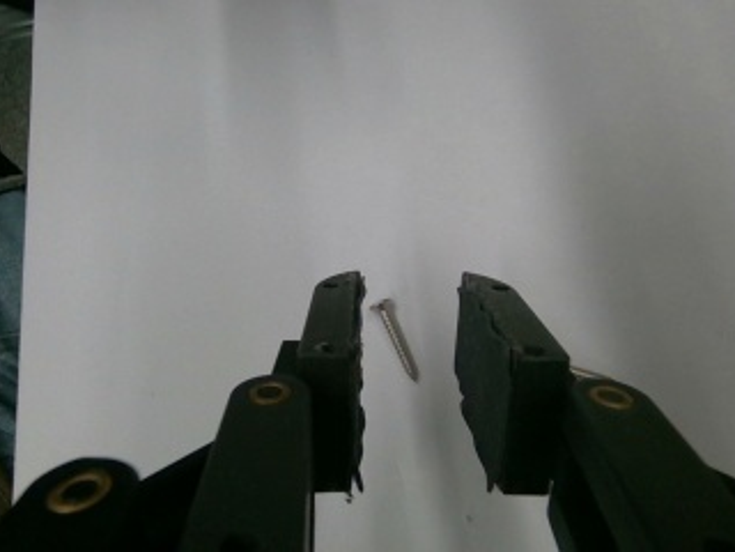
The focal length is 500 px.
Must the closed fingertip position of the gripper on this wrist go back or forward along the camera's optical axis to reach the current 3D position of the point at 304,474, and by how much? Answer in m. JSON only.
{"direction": "back", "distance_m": 0.056}

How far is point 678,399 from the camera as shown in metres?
0.131

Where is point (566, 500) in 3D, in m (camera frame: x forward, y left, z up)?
(0.067, -0.027, -0.030)

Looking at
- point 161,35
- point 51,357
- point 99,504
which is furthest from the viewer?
point 161,35

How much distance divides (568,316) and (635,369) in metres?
0.022

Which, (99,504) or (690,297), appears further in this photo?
(690,297)

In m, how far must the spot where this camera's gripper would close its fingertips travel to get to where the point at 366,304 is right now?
0.036

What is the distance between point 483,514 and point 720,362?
7.4 cm

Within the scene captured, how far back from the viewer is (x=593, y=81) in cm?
15.7

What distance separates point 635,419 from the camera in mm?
63

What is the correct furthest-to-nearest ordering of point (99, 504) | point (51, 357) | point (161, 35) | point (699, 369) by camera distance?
point (161, 35) > point (51, 357) > point (699, 369) > point (99, 504)

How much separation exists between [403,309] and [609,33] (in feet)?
0.367

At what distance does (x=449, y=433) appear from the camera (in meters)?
0.135

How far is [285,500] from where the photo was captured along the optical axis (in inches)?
2.08

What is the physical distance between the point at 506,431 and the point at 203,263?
0.379 ft

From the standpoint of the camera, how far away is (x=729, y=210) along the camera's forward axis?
14.2 centimetres

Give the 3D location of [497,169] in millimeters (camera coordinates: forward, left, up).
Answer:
(154, -40, 33)

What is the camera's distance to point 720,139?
0.147 meters

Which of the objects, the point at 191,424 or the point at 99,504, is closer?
the point at 99,504

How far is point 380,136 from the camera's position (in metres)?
0.162

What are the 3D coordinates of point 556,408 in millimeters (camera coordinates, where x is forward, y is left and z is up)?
(70, -27, -19)

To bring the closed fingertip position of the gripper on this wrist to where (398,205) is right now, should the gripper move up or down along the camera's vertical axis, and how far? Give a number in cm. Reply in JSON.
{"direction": "up", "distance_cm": 3.0}

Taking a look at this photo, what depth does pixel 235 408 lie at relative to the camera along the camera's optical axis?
6.8 centimetres

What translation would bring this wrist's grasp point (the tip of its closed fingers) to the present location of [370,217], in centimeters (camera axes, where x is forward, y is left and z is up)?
(4.2, 0.6, 2.7)

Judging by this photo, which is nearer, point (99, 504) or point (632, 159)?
point (99, 504)

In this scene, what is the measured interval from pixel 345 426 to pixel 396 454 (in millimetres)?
67

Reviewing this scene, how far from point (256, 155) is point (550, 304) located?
10.4 centimetres
